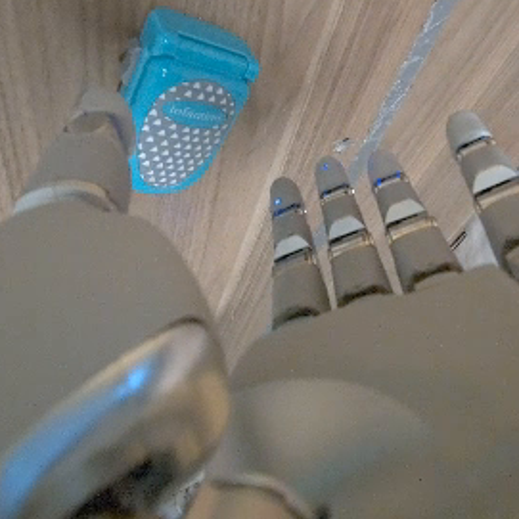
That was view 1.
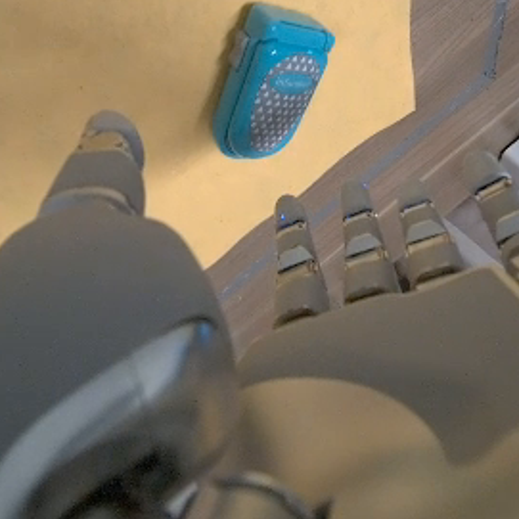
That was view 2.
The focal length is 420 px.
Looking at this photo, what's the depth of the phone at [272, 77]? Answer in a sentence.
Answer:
Looking through the camera, the phone at [272, 77] is about 24.1 cm away.
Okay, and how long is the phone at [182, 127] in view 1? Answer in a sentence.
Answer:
At full length, the phone at [182, 127] in view 1 measures close to 8.0 cm.
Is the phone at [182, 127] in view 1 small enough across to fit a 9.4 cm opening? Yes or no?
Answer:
Yes
